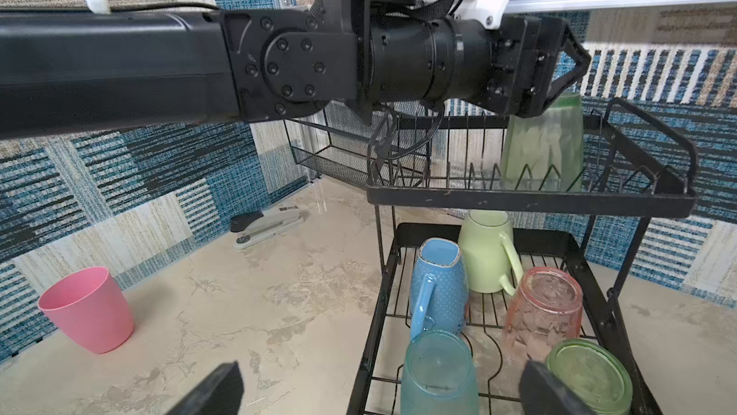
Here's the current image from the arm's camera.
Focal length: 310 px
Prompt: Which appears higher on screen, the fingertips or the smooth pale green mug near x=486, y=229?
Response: In the shot, the smooth pale green mug near x=486, y=229 appears higher than the fingertips.

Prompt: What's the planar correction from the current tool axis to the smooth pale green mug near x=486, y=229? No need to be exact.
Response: Move the gripper 15 centimeters right and 13 centimeters down.

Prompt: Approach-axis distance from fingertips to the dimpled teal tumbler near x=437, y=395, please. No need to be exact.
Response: Roughly 10 centimeters.

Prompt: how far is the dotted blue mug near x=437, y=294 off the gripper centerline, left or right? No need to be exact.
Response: 7 centimeters right or so.

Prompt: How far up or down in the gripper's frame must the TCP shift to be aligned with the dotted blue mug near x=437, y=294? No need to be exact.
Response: For the arm to point straight at the dotted blue mug near x=437, y=294, its up/down shift in the tool frame is 17 centimeters down.

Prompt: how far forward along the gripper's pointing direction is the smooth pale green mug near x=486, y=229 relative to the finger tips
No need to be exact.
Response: About 32 centimeters.

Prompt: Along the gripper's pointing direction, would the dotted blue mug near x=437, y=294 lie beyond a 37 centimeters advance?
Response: No

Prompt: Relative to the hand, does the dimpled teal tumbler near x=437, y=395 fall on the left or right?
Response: My answer: right.

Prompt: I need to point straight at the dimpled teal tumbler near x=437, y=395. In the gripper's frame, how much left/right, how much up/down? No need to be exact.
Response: To center the dimpled teal tumbler near x=437, y=395 on the tool axis, the gripper moves 5 centimeters right and 15 centimeters down.

